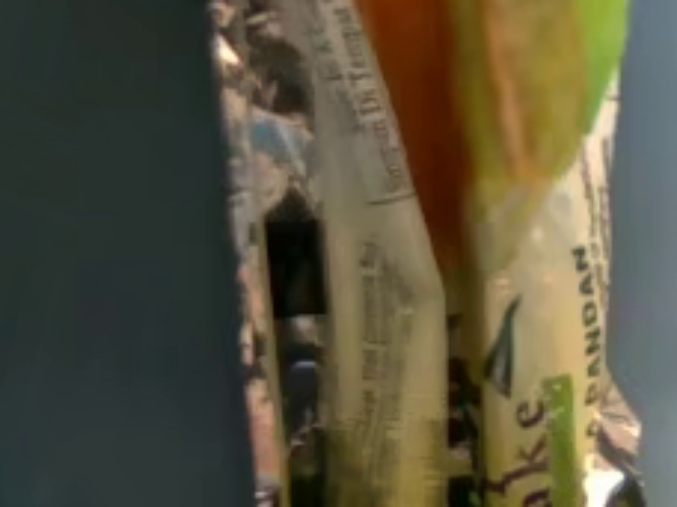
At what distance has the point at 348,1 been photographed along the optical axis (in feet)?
0.283

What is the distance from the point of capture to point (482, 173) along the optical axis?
0.083m

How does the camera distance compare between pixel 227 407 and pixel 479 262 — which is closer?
pixel 479 262

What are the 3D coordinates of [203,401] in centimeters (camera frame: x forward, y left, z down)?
(11.1, 1.5, 1.6)

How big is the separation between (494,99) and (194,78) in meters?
0.038

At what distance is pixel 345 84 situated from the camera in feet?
0.282

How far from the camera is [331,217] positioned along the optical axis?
8.8 cm

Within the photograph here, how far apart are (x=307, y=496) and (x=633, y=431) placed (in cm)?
3.8

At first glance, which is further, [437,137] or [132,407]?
[132,407]

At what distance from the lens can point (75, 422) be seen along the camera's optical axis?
112 millimetres

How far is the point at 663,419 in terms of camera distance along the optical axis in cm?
10.7

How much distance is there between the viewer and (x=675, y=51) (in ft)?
0.336

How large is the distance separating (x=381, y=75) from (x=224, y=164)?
1.10 inches

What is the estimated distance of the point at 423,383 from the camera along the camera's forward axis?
85 millimetres

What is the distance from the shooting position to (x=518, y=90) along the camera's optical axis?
83mm

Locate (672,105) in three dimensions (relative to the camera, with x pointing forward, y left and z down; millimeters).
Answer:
(103, -37, -17)

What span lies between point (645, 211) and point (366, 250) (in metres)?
0.037

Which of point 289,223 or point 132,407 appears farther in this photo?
point 132,407

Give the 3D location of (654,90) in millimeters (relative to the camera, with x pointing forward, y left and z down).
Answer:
(103, -35, -18)

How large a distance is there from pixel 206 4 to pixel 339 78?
1.06 inches
